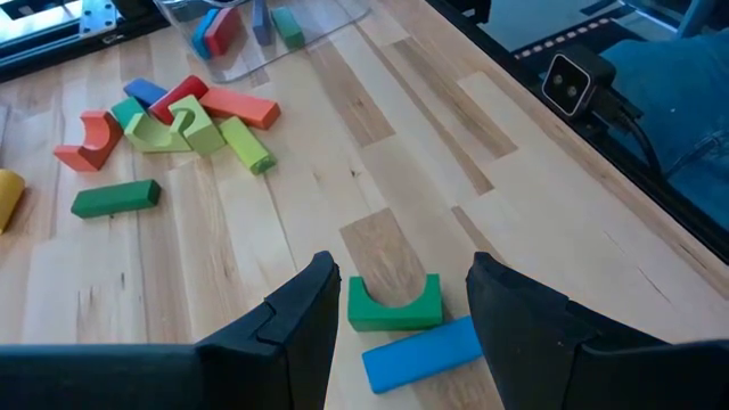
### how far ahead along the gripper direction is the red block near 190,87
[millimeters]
323 mm

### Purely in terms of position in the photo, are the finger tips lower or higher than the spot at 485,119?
lower

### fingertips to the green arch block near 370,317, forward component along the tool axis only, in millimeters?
100 mm

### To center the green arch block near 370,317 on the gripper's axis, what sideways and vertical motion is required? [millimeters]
9 mm to the left; 89 mm down

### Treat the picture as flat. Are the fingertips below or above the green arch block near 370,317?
above

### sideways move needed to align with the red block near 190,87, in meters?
0.204 m to the left

